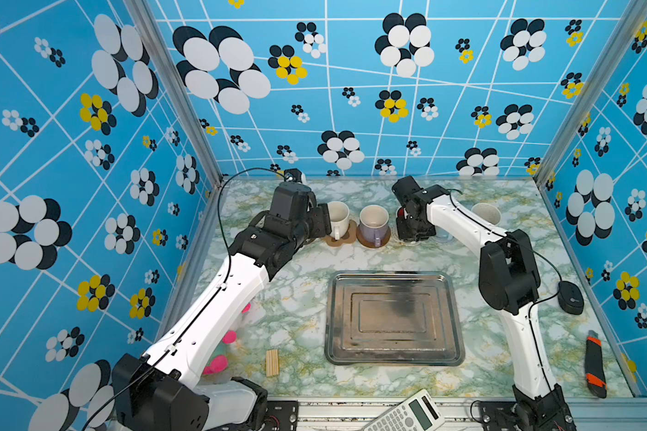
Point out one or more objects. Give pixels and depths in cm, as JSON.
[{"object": "orange black utility knife", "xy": [596, 384], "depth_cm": 78.0}, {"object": "small wooden block", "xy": [272, 356], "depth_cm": 82.6}, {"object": "white scientific calculator", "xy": [404, 426], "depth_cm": 73.4}]
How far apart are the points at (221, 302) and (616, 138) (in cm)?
104.4
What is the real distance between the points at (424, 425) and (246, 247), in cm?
56.2
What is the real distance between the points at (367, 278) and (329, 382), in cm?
29.1
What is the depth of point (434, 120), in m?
1.09
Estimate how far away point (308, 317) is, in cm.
90.8
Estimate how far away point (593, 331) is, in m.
0.88
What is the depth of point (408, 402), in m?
0.77
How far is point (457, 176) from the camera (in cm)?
127.4
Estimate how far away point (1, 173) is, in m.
0.52
